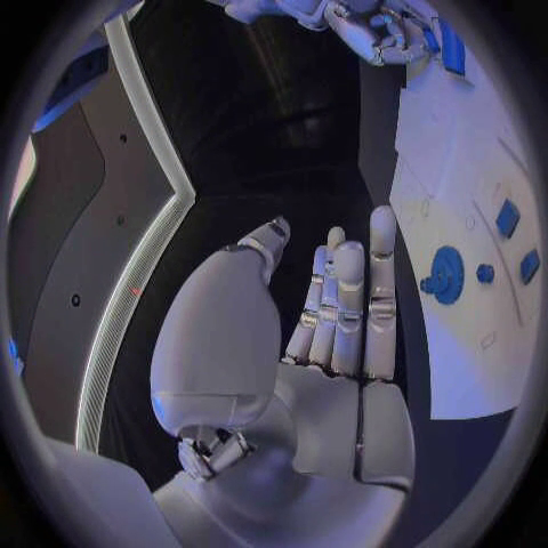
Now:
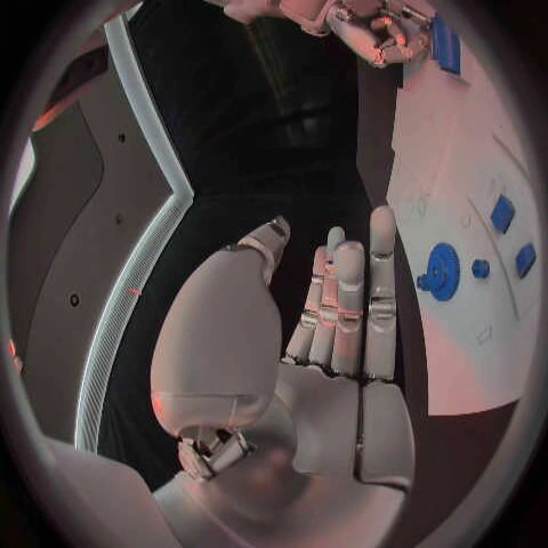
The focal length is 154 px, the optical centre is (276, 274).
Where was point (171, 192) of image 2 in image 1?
[173, 193]
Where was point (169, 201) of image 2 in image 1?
[171, 202]
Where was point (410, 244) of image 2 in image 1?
[413, 246]
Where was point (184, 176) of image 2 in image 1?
[185, 176]
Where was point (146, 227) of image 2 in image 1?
[147, 228]
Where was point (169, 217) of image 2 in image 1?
[170, 217]
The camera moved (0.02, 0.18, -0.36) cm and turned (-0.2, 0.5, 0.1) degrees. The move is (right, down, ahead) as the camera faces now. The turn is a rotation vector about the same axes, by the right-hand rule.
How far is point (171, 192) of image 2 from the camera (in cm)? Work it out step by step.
Same point in image 1: (173, 193)
Lens distortion: too large to triangulate
Depth ≈ 112.1 cm
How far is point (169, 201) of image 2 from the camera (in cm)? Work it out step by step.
Same point in image 1: (171, 202)
Lens distortion: too large to triangulate
Depth ≈ 109.3 cm
